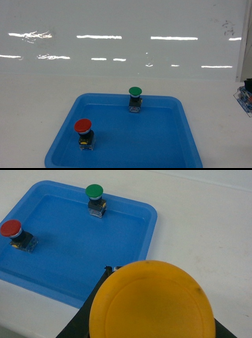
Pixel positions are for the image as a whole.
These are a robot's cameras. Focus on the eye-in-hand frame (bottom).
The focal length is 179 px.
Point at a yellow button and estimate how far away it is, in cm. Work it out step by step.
Location: (152, 302)
Edge pixels: (94, 299), (207, 299)
Apparent size = 207 − 94 = 113 px
Real size ≈ 4.3 cm
Distance = focal length × real size / apparent size = 179 × 4.3 / 113 = 6.8 cm
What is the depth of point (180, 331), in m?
0.061
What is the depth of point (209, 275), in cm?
35.6
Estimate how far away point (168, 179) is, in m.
0.512
